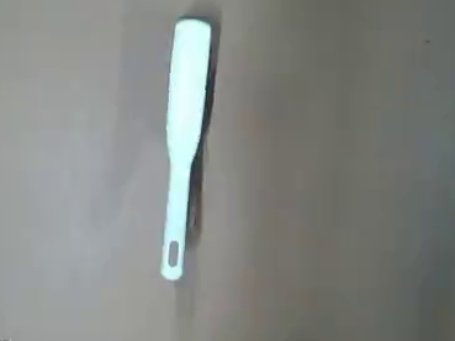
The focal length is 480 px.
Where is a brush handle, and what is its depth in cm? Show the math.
Location: (174, 239)
Opposite edges: (171, 280), (180, 165)
Apparent size = √((180 − 171)² + (280 − 165)²) = 115 px
Real size ≈ 12.6 cm
Depth = focal length × real size / apparent size = 480 × 12.6 / 115 = 52.6 cm
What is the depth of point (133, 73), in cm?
55.8
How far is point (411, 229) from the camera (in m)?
0.593
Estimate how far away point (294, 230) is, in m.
0.595
